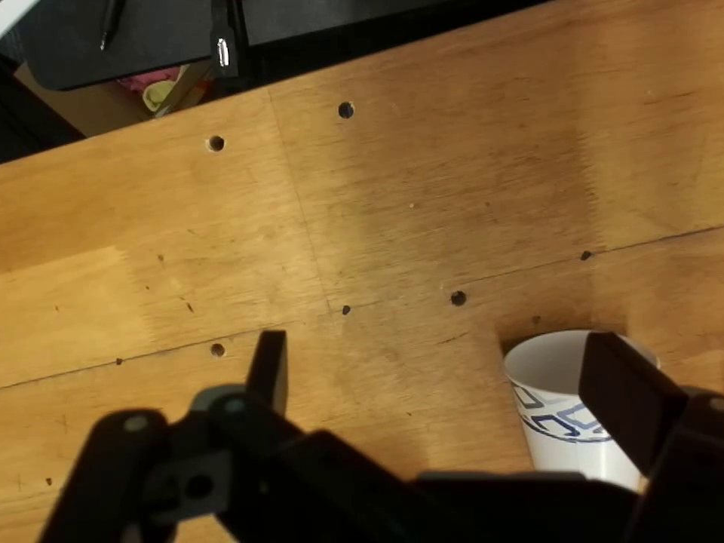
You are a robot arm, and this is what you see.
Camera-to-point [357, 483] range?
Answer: 8.6 cm
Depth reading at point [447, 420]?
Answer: 36.4 cm
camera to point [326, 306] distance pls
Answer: 35.1 cm
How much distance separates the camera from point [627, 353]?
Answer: 14.4 cm
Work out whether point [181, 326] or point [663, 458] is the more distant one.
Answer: point [181, 326]
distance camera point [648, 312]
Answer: 34.2 cm
